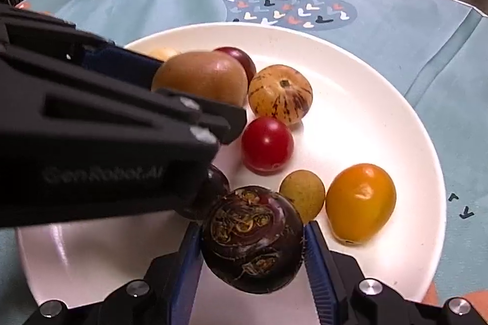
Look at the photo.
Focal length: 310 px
The estimated distance from the dark purple fruit at pixel (252, 240) to the brown fruit at pixel (202, 77) is 3 inches.
